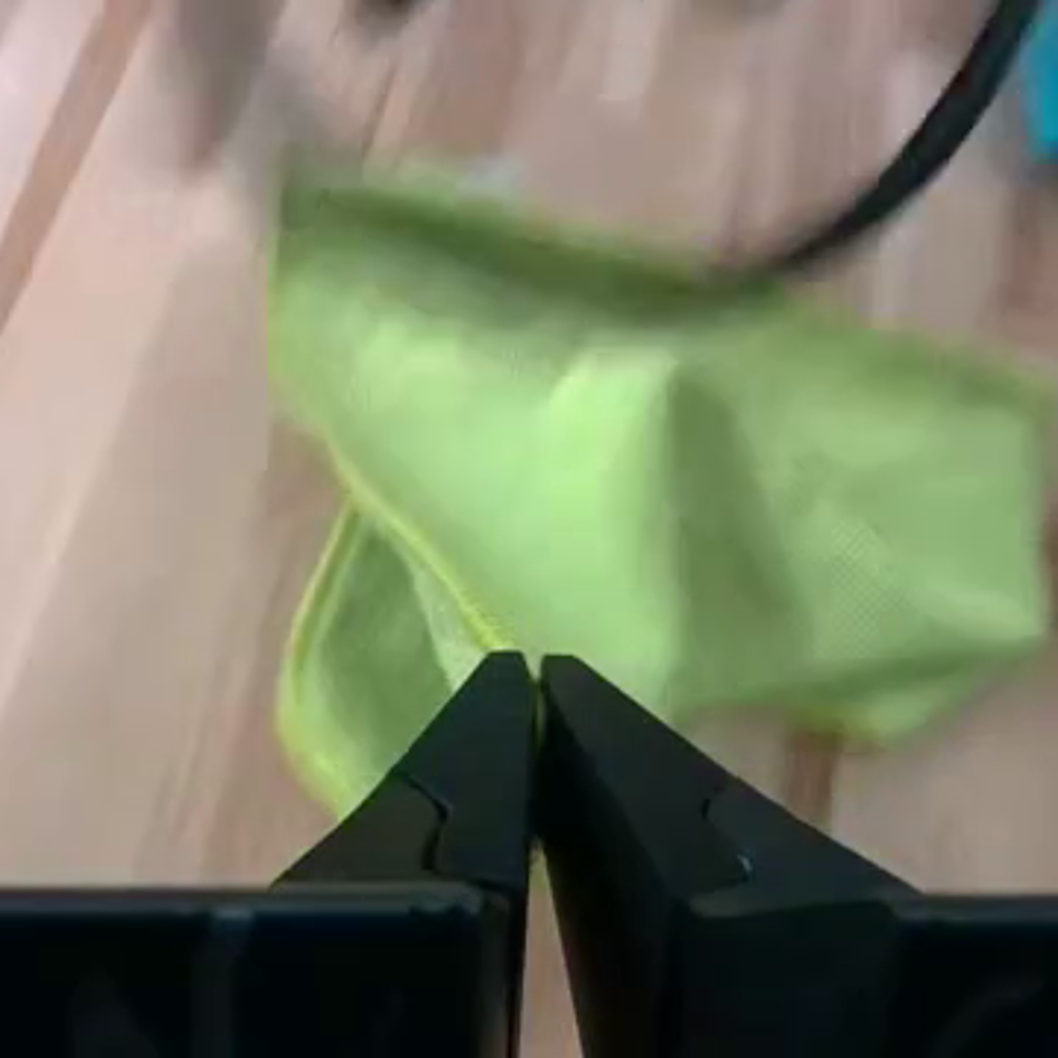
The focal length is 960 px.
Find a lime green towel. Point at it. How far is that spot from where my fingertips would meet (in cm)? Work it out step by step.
Where the fingertips would meet: pixel (550, 703), depth ≈ 11.0 cm
Lime green towel: pixel (695, 486), depth ≈ 25.8 cm
Ahead = object depth - fingertip depth = 25.8 - 11.0 = 14.8 cm
Right of the fingertips ≈ 5.3 cm
Down from the fingertips ≈ -3.3 cm
Distance = sqrt(ahead^2 + right^2 + down^2) = sqrt(14.8^2 + 5.3^2 + (-3.3)^2) = 16.1 cm
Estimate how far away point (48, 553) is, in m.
0.267
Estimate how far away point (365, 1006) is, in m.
0.035
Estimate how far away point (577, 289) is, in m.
0.289
